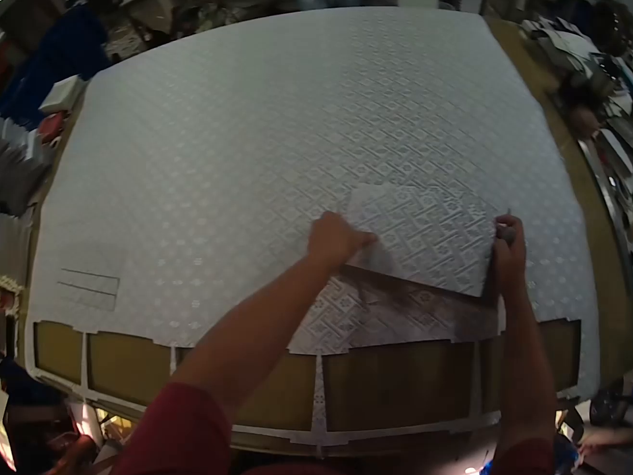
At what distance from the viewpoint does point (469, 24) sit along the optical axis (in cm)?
70.7

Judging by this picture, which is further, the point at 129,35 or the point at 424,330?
the point at 129,35

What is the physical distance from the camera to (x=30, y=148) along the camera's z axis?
2.119ft

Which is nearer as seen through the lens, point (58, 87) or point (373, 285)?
point (373, 285)

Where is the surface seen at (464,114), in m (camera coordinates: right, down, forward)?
(0.351, -0.281, 0.589)

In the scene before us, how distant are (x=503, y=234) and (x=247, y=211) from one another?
1.568ft

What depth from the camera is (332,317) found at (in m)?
0.489

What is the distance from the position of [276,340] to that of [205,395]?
0.111 metres

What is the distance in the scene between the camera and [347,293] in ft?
1.629

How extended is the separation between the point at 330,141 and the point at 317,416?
1.733ft

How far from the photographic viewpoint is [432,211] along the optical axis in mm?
485

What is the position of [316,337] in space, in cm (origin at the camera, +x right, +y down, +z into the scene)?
(0.1, 16.8, 47.9)

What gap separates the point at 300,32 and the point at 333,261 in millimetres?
702

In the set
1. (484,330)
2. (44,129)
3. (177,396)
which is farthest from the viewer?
(44,129)

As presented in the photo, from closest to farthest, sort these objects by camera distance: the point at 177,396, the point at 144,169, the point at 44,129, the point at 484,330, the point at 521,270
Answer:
the point at 177,396
the point at 521,270
the point at 484,330
the point at 144,169
the point at 44,129

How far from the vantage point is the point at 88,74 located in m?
1.787

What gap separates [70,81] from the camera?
80.5 centimetres

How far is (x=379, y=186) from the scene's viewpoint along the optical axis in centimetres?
53.8

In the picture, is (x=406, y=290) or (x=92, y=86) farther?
(x=92, y=86)

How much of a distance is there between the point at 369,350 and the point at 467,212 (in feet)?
0.946

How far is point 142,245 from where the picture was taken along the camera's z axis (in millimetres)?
576

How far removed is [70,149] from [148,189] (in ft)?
1.639

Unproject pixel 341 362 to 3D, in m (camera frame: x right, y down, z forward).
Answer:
(0.044, 0.210, 0.465)
